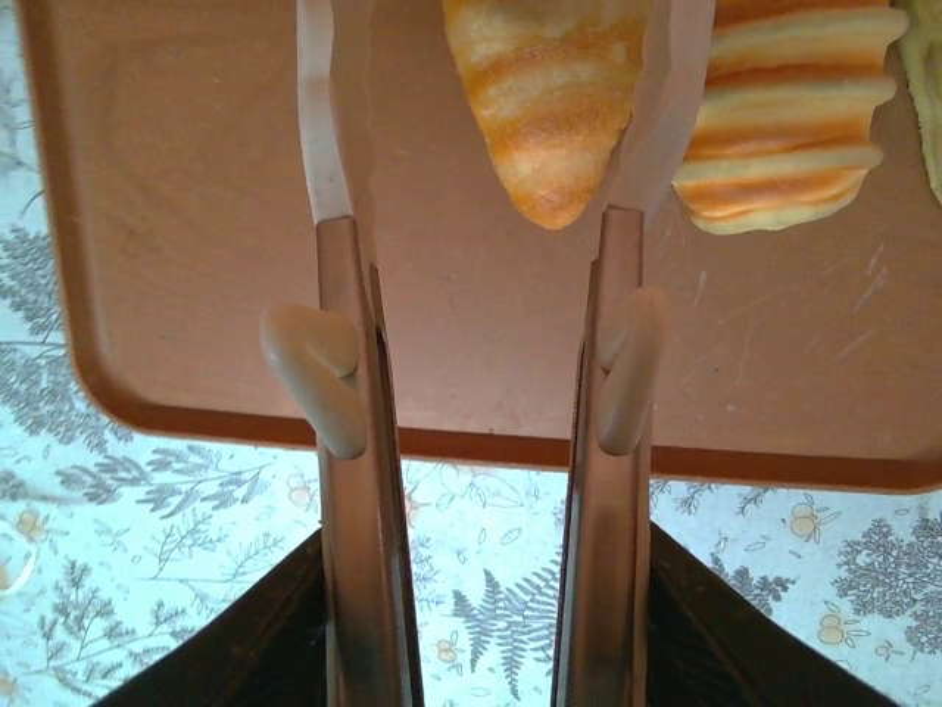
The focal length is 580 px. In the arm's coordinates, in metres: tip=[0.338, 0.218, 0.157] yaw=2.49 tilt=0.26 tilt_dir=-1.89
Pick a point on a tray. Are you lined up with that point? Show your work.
Tray: at (193, 221)
Where the gripper would land: (510, 357)
Gap right in the image ≈ -0.129 m
Gap up in the image ≈ 0.057 m
Image right, in the arm's axes = (cos(yaw), sin(yaw)) = (cos(2.49), sin(2.49)) = (-0.795, 0.606)
Image up, in the arm's axes = (-sin(yaw), cos(yaw)) = (-0.606, -0.795)
Move = gap right × image right + gap up × image up = -0.129 × (-0.795, 0.606) + 0.057 × (-0.606, -0.795) = (0.068, -0.123) m
Target = tip + move = (0.338, 0.218) + (0.068, -0.123) = (0.406, 0.095) m
Distance to move = √(0.068² + (-0.123)²) = 0.141 m
Lined up (within 0.02 m)? 0.141 ≥ 0.02, so no
